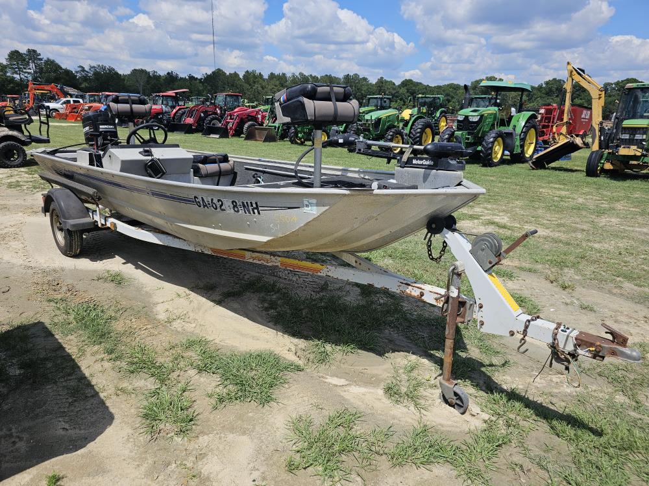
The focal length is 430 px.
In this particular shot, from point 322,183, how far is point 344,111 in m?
0.79

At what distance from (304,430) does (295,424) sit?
0.22ft

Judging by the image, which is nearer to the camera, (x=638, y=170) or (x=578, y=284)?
(x=578, y=284)

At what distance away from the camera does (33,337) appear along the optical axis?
123 inches

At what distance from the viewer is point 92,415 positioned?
242cm

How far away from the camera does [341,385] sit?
2762 millimetres

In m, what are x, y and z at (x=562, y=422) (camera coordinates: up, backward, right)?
(-1.01, -2.44, 1.34)

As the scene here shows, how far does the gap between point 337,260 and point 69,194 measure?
295 cm

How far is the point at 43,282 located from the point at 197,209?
194cm

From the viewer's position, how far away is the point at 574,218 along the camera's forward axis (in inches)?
272

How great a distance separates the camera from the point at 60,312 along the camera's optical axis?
3.54m

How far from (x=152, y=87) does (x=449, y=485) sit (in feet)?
271

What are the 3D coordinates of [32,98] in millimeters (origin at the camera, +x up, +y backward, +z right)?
(9118, -27359, -18461)

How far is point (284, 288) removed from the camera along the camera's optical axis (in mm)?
4137

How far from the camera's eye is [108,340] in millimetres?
3150

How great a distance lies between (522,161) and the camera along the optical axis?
1434cm

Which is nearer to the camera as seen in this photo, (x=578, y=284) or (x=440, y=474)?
(x=440, y=474)

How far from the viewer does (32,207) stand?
22.2 feet

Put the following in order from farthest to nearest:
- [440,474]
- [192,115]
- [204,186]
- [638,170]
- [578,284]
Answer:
1. [192,115]
2. [638,170]
3. [578,284]
4. [204,186]
5. [440,474]

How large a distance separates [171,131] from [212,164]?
19312 mm

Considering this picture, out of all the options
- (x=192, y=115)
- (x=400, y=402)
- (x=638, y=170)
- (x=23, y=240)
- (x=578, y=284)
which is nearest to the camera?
(x=400, y=402)

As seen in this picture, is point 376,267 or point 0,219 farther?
point 0,219

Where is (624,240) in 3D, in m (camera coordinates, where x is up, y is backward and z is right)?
(0.04, -5.79, 4.00)
